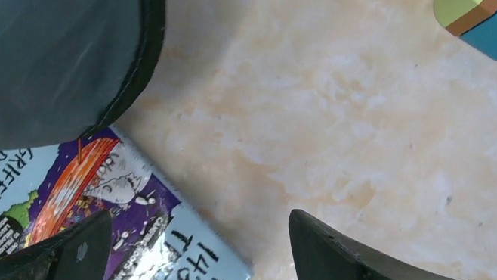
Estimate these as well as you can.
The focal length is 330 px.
The along-axis distance from the fingertips to the book works out to 5 centimetres.
The horizontal offset in the image from the tool tip to the book is 13 centimetres left.
